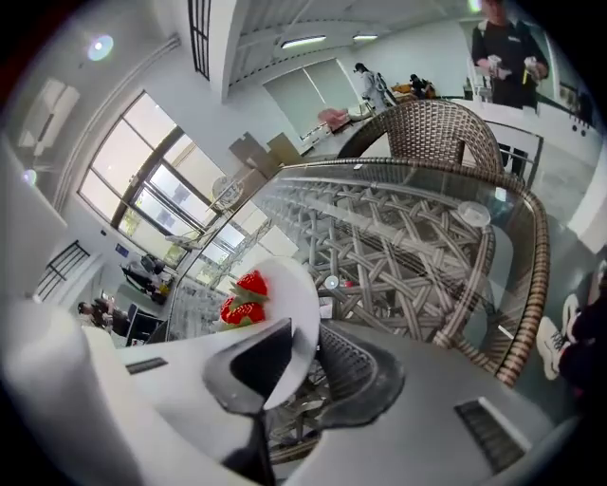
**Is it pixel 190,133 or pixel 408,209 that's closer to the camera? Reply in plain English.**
Pretty sure it's pixel 408,209.

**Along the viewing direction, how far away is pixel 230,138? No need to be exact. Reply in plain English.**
2.5 m or so.

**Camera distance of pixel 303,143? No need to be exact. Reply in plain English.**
3.2 m, roughly.

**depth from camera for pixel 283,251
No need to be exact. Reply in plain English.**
I'd estimate 0.2 m.

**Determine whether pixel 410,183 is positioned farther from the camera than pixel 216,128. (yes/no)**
No

